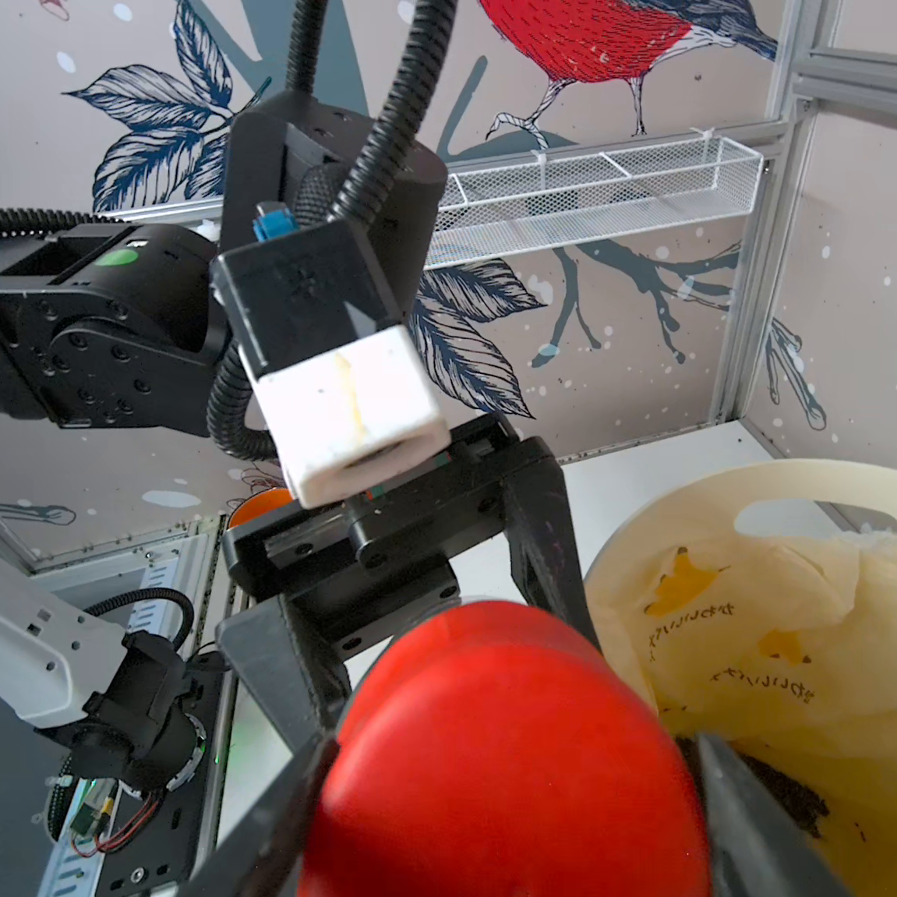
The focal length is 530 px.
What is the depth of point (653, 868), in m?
0.076
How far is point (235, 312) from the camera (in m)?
0.099
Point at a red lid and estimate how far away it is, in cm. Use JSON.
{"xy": [510, 810], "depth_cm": 7.5}
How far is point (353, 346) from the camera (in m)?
0.101
